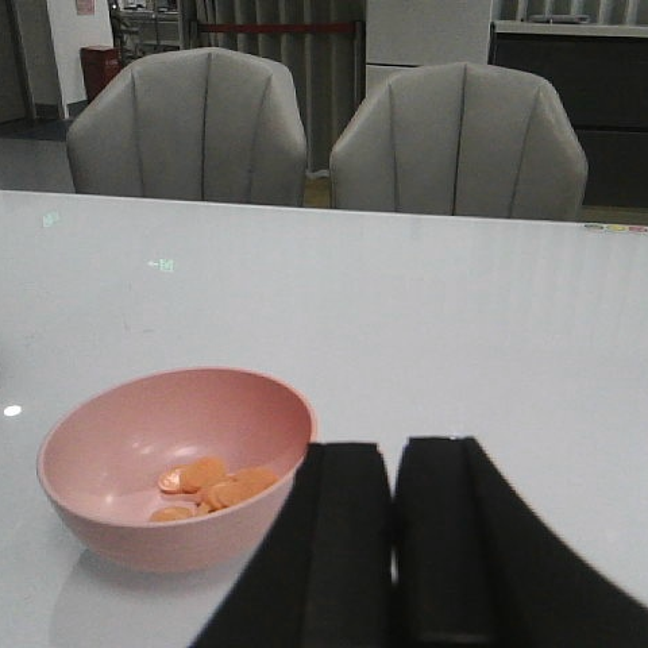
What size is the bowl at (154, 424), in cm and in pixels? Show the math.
Real span ~ 12.6 cm
Edges: (60, 516), (313, 418)
Span in pixels = sqrt((313 - 60)**2 + (516 - 418)**2) = 271 px
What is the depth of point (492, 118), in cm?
127.7
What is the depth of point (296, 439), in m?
0.375
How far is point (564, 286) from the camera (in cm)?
68.5
